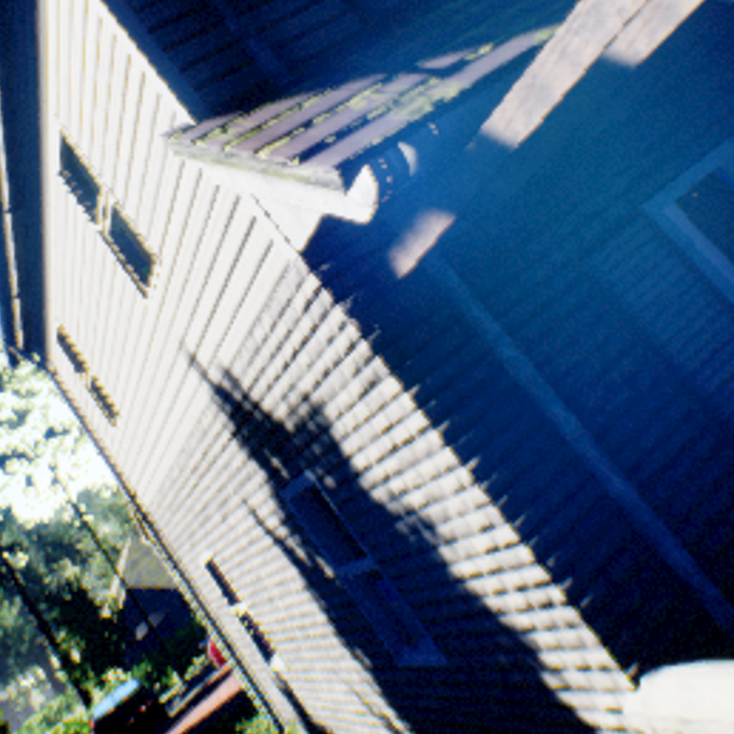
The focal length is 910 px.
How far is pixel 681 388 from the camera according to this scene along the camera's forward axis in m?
5.53

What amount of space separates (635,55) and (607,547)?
2.53 metres

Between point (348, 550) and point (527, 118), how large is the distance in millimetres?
5075

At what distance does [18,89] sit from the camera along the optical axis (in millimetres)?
7534

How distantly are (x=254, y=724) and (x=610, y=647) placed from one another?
11173 mm

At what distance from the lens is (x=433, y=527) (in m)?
5.78

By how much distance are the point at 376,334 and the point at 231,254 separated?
1298mm

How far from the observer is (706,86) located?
6313 mm

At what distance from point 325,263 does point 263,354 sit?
146 centimetres

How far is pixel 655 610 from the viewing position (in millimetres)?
5125

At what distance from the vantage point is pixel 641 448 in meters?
5.38

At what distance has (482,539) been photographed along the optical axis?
535cm

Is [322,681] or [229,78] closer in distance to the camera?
[229,78]

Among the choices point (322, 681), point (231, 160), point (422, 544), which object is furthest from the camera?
point (322, 681)

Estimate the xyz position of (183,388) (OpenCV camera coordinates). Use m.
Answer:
(-1.72, 0.17, 8.55)

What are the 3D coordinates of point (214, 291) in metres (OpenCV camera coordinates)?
(-1.10, -0.55, 6.46)

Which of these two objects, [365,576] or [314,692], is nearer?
[365,576]

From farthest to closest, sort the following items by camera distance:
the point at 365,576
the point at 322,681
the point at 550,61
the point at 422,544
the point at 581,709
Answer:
the point at 322,681
the point at 365,576
the point at 422,544
the point at 581,709
the point at 550,61

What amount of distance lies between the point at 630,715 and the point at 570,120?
9.41 ft

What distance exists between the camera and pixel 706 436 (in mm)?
5525

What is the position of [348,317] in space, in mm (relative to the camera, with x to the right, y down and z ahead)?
(-114, -293, 5064)

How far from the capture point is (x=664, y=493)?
5.34 m

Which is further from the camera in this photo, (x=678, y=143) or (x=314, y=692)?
(x=314, y=692)
